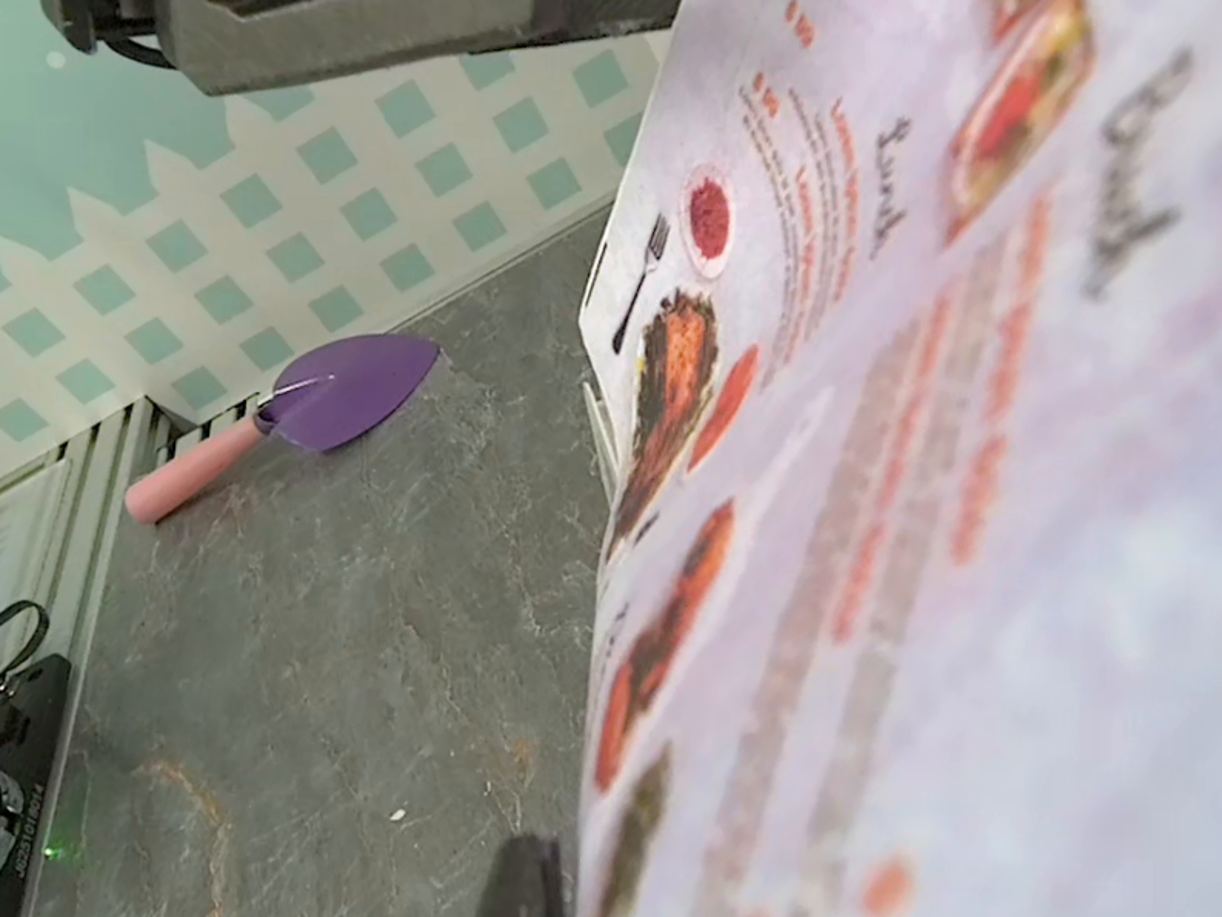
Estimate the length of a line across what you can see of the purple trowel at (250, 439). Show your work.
Physical size ≈ 21.4 cm
Opposite edges: (128, 507), (428, 341)
Size in pixels = √((428 − 128)² + (507 − 341)²) = 343 px
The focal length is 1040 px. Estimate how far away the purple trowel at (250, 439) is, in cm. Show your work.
Depth = focal length × physical size ÷ size in pixels = 1040 × 21.4 ÷ 343 = 64.9 cm
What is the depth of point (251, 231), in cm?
70.6
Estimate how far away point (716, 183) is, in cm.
15.3
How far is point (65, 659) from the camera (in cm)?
60.5
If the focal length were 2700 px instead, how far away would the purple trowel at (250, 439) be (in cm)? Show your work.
Depth = focal length × physical size ÷ size in pixels = 2700 × 21.4 ÷ 343 = 168.5 cm
